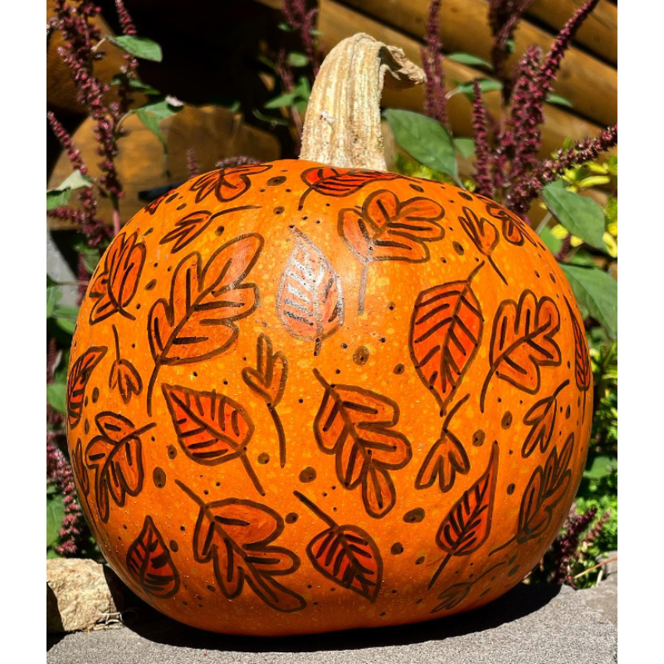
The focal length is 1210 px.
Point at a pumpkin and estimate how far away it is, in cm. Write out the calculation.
Position in the image: (324, 388)
Edge pixels: (129, 587), (503, 209)
Size in the image = √((503 − 129)² + (587 − 209)²) = 532 px
Real size ≈ 29.3 cm
Distance = focal length × real size / size in the image = 1210 × 29.3 / 532 = 66.6 cm
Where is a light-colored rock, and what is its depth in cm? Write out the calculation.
Position in the image: (80, 594)
Edge pixels: (46, 607), (118, 580)
Size in the image = √((118 − 46)² + (607 − 580)²) = 77 px
Real size ≈ 4.7 cm
Distance = focal length × real size / size in the image = 1210 × 4.7 / 77 = 73.9 cm
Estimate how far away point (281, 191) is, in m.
0.69
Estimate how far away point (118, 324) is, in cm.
68.9
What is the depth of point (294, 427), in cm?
64.3
